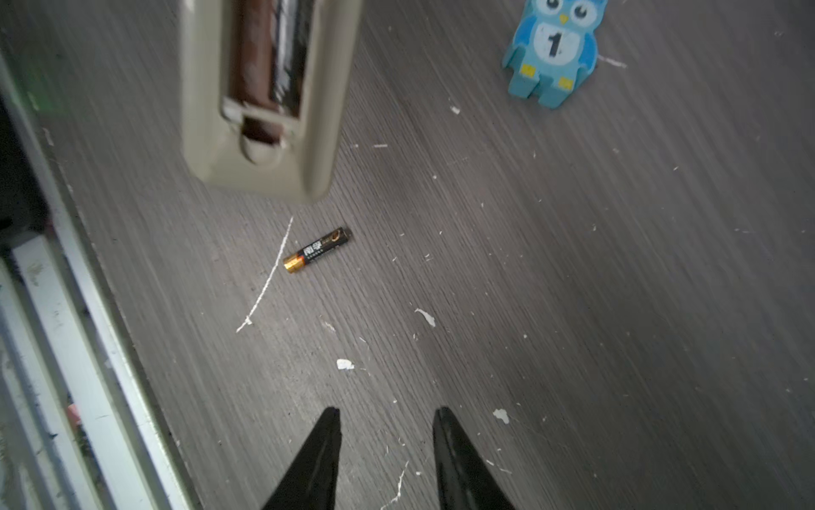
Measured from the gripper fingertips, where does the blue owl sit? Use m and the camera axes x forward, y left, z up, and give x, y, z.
(0.089, -0.105, 0.171)

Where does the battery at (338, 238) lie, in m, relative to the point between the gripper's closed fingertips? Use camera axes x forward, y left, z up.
(0.093, 0.032, 0.063)

